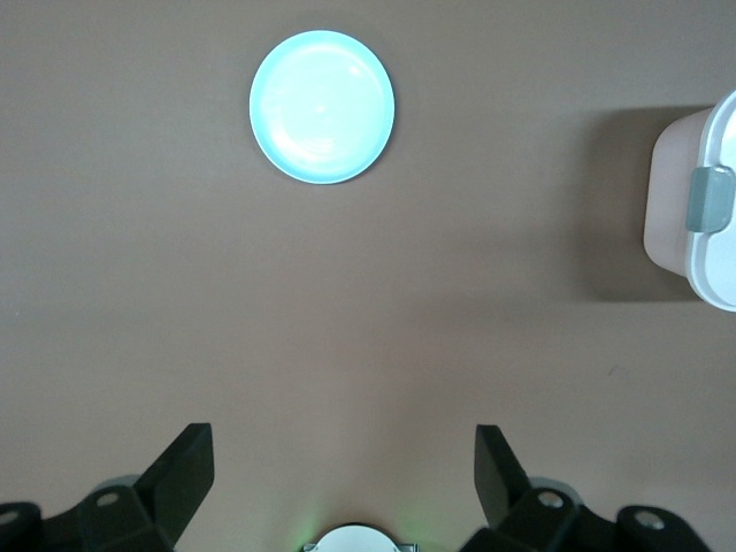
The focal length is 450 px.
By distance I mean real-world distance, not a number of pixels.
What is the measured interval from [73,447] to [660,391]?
2.977 feet

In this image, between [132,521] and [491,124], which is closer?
[132,521]

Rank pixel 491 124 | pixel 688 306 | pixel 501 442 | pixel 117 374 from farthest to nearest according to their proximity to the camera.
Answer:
pixel 117 374 > pixel 688 306 > pixel 491 124 > pixel 501 442

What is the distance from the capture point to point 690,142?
1.574 feet

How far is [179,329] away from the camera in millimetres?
652

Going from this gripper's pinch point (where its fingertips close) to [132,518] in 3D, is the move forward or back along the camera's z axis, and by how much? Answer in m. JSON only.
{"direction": "back", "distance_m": 0.069}

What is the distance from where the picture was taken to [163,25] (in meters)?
0.565

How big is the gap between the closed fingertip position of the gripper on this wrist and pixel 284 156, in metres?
0.488

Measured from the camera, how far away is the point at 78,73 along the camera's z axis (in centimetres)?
57.9

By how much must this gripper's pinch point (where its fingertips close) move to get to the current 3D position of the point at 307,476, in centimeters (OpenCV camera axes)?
(-9.0, 24.6, 53.5)

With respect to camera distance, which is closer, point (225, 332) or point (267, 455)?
point (225, 332)

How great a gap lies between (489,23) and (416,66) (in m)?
0.102

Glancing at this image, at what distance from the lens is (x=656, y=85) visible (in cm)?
56.2

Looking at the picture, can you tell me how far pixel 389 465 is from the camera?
690mm

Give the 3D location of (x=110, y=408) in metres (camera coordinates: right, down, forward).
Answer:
(-0.403, 0.198, 0.684)

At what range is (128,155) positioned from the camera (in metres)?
0.600

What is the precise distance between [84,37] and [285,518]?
29.54 inches

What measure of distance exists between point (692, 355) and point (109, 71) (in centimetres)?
89.4

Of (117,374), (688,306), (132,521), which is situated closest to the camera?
(132,521)

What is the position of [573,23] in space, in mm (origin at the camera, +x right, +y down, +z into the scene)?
(251, -320, 550)

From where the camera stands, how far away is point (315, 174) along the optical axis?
588 mm

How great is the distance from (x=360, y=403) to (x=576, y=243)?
0.384 m

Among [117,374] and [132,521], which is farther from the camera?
[117,374]

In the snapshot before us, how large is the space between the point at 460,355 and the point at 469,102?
34.7cm

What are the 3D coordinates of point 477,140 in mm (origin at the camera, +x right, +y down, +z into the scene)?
(139, -184, 583)

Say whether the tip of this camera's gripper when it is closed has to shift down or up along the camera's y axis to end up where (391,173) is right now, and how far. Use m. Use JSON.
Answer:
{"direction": "up", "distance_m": 0.206}

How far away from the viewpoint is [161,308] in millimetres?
646
